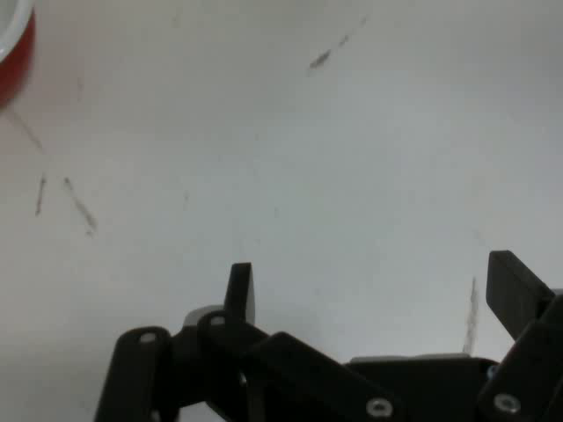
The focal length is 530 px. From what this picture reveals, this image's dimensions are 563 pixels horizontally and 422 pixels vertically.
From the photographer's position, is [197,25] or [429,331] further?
[197,25]

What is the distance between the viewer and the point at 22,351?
33.6cm

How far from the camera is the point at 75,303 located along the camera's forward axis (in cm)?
34.9

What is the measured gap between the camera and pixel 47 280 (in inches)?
14.04

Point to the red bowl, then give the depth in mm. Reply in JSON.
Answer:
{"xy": [13, 45], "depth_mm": 385}

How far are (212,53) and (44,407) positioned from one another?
0.917 ft

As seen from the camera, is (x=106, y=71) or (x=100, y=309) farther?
(x=106, y=71)

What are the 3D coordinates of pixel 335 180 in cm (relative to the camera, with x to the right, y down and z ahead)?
(4.0, -2.2, 40.0)

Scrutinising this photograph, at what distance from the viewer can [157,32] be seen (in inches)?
16.89

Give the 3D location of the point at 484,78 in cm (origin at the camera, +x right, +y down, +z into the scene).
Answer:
(16.6, -10.8, 43.9)

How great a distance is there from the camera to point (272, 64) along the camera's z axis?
42.8cm

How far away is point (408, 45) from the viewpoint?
17.51 inches

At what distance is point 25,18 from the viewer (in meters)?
0.39

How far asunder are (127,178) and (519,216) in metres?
0.29

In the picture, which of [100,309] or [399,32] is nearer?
[100,309]

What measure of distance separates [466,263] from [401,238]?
1.88 inches

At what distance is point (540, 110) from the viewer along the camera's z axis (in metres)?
0.43

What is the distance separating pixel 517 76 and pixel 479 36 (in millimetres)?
47
